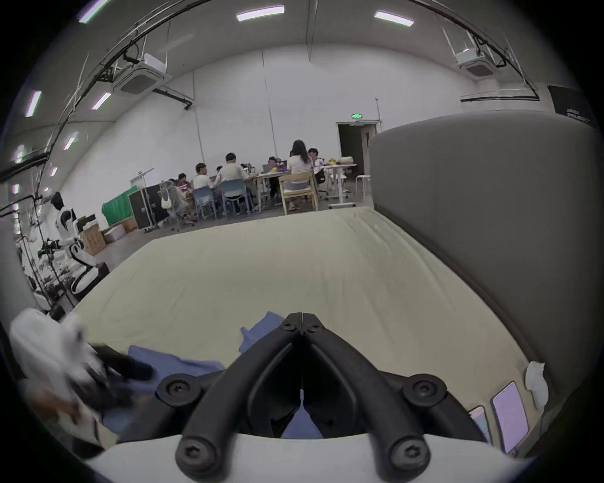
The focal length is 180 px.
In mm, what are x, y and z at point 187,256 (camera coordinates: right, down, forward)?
(-646, 82, 872)

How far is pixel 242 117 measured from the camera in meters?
4.743

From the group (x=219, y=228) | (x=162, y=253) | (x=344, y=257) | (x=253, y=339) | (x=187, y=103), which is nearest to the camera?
(x=253, y=339)

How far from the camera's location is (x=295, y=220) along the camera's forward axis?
46.22 inches

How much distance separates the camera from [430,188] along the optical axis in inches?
21.24

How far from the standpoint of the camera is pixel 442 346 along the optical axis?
266 mm

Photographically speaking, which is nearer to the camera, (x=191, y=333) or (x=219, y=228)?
(x=191, y=333)

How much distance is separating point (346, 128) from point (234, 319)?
6888 millimetres

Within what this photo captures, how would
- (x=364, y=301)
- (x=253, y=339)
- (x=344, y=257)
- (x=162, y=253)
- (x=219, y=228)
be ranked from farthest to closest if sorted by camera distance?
(x=219, y=228), (x=162, y=253), (x=344, y=257), (x=364, y=301), (x=253, y=339)

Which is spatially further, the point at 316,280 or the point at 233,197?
the point at 233,197

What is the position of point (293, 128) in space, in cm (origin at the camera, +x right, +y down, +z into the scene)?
(-26.9, -364.2, 503.5)

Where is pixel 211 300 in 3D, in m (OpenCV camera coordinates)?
(-0.301, 0.195, 0.525)

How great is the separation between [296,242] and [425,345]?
0.678m

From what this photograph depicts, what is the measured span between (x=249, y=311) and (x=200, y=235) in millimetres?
980

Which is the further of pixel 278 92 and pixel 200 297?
pixel 278 92

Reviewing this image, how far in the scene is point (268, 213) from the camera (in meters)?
3.486

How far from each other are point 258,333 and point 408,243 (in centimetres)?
67.6

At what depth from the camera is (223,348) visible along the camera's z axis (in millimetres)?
356

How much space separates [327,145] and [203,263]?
18.837 feet

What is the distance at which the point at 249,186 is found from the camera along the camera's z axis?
335.9 centimetres

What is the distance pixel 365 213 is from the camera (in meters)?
1.112

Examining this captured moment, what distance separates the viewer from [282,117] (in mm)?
4850

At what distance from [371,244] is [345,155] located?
6241 millimetres
